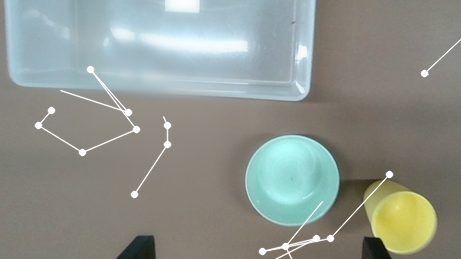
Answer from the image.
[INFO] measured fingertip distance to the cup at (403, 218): 34.5 cm
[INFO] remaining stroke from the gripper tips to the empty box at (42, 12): 25.9 cm
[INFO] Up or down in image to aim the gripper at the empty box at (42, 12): up
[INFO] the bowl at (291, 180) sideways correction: 2.5 cm to the right
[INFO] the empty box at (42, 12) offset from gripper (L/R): 26.9 cm to the left
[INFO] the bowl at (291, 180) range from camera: 49.4 cm
